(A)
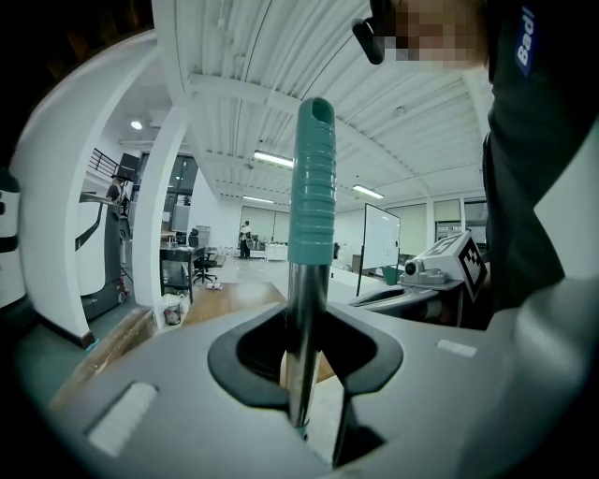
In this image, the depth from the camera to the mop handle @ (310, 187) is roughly 0.07 metres.
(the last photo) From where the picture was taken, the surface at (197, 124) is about 1.54 metres away.
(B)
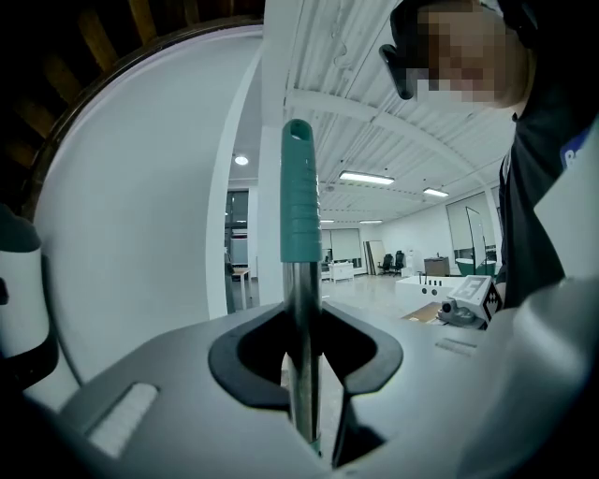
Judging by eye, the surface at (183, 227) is 0.21 metres from the camera.
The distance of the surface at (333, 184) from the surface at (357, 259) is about 3.87 metres.
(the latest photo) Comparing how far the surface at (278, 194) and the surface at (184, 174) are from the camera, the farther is the surface at (278, 194).
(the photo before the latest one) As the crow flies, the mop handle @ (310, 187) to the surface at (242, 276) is 4.04 metres.
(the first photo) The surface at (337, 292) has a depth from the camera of 2.06 metres.
